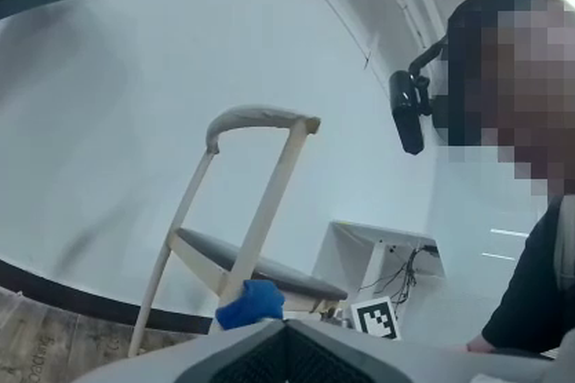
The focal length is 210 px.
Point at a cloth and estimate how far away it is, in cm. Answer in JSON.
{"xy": [250, 307], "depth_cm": 25.3}
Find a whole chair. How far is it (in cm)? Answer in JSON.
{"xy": [270, 212], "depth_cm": 29.4}
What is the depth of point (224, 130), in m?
0.403
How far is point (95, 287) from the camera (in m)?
0.558
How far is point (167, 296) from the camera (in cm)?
72.5
